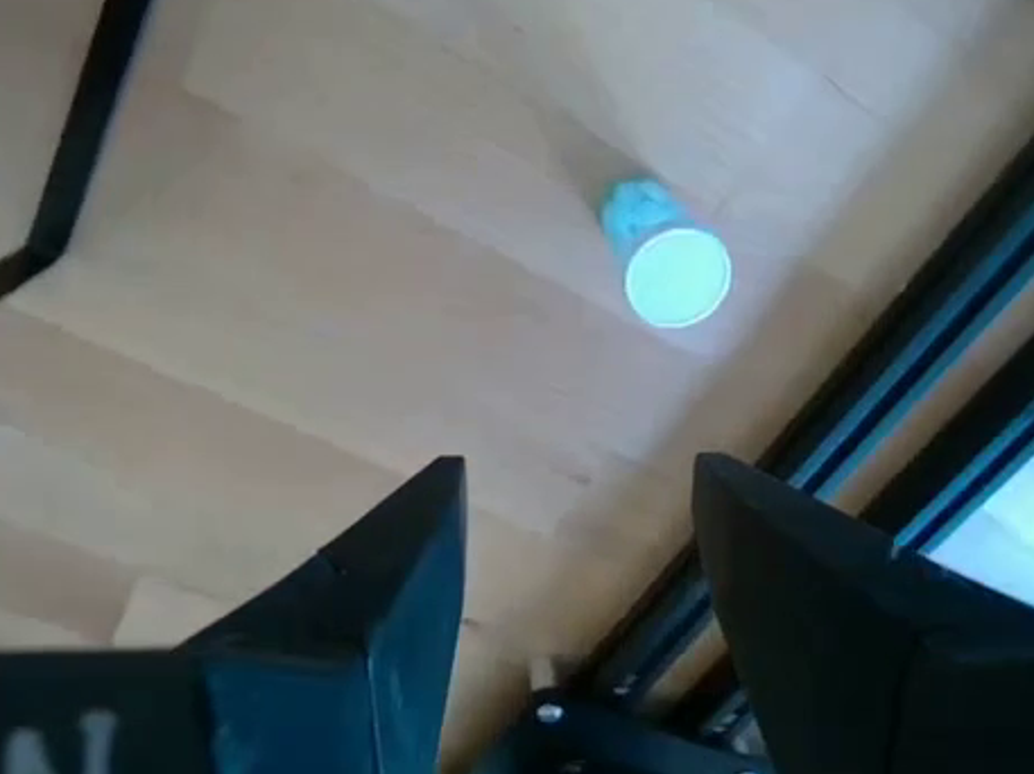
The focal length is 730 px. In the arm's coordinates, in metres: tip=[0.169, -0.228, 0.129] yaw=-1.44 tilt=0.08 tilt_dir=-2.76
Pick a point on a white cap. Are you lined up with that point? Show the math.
White cap: pixel (677, 272)
Spot straight below the gripper: (534, 241)
Error right in the picture ≈ 0.032 m
Error up in the picture ≈ 0.010 m (measured in the arm's xy plane; from this camera angle, the point appears below the landing spot)
Picture right, in the arm's axes = (cos(yaw), sin(yaw)) = (cos(-1.44), sin(-1.44)) = (0.130, -0.991)
Picture up, in the arm's axes = (-sin(yaw), cos(yaw)) = (0.991, 0.130)
Move = error right × picture right + error up × picture up = 0.032 × (0.130, -0.991) + 0.010 × (0.991, 0.130) = (0.014, -0.030) m
Target = tip + move = (0.169, -0.228) + (0.014, -0.030) = (0.183, -0.258) m
Distance to move = √(0.014² + (-0.030)²) = 0.033 m
Lined up (within 0.02 m)? 0.033 ≥ 0.02, so no
